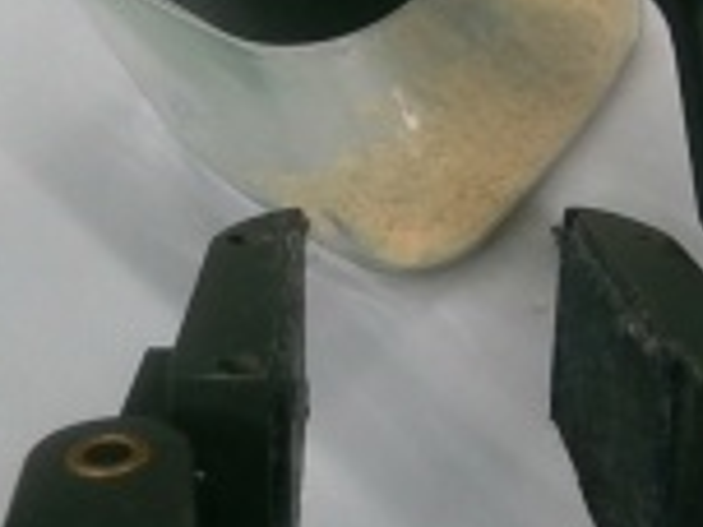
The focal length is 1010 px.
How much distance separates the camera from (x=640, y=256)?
9.5 cm

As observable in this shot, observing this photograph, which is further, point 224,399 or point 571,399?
point 571,399

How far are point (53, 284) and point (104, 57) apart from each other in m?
0.052

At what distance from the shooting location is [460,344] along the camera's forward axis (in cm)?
16.1

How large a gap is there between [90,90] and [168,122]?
2.4cm

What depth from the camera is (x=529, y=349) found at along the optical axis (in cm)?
15.8

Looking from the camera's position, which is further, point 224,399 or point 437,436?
point 437,436

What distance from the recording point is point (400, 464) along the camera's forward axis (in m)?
0.155

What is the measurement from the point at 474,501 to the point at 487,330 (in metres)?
0.027

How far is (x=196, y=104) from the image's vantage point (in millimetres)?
185

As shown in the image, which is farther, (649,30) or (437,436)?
(649,30)

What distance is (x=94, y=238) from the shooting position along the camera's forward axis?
0.189 m

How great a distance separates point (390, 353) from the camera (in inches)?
6.43

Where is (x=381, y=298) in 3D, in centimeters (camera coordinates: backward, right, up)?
(-16.8, 0.5, -0.6)

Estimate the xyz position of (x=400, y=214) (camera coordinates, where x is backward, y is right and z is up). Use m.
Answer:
(-0.168, 0.008, 0.008)

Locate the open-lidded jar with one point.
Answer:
(349, 39)

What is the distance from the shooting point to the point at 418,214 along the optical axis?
167mm

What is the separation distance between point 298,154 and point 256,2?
0.079 meters
